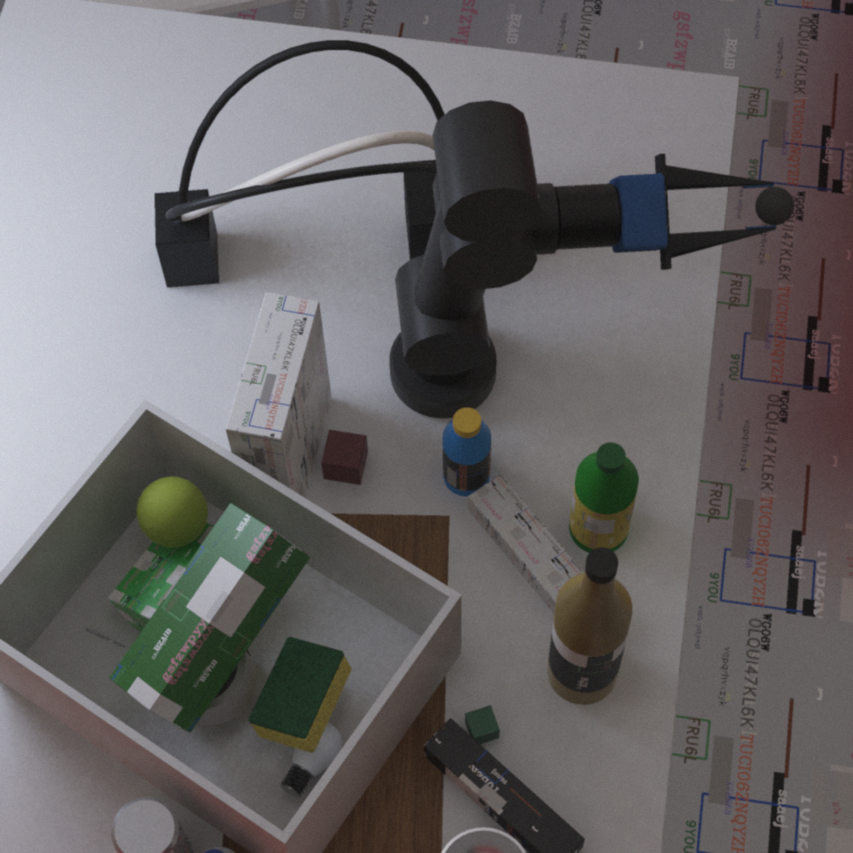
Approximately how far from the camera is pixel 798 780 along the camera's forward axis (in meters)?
2.66

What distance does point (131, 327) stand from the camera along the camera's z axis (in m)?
2.17

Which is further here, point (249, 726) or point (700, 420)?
point (700, 420)

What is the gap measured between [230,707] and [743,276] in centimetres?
148.2

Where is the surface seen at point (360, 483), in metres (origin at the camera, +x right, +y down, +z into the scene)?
(-0.075, 0.064, 2.064)

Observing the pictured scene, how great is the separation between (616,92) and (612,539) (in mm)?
633

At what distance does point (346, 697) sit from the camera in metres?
1.95

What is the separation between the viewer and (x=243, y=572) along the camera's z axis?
1.80 m

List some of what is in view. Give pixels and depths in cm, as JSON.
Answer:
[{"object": "cube", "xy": [482, 724], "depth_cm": 191.0}]

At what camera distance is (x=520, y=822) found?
185.5 centimetres

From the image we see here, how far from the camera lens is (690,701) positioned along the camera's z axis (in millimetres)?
2716

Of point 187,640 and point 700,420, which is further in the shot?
point 700,420

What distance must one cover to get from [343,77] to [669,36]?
1.12 metres

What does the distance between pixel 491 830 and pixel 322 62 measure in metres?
1.02

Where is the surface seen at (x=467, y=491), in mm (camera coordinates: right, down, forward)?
(45, 73, 2049)

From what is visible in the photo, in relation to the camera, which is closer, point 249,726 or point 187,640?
point 187,640

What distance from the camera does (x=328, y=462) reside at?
203.5 centimetres

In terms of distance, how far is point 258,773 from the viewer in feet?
6.29
